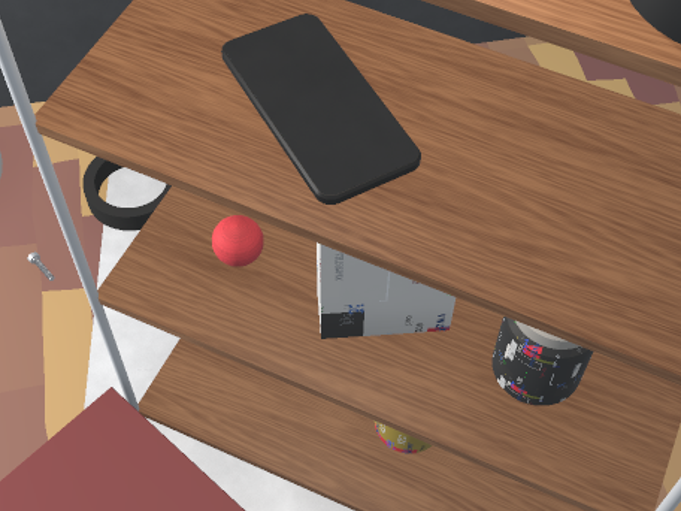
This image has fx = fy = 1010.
Question: If I'm looking through this camera, how far away is the phone at [320, 108]?
Answer: 0.611 metres

Question: What's the depth of the ball at [238, 241] in this frame?
Answer: 0.763 metres

Question: Quick one: depth of point [633, 108]?
Answer: 0.626 metres

Question: what's the gap in depth from point [278, 70] to point [587, 72]
Answer: 0.575 metres

Question: Please report the distance between the lens and point [78, 50].
Answer: 1.271 metres

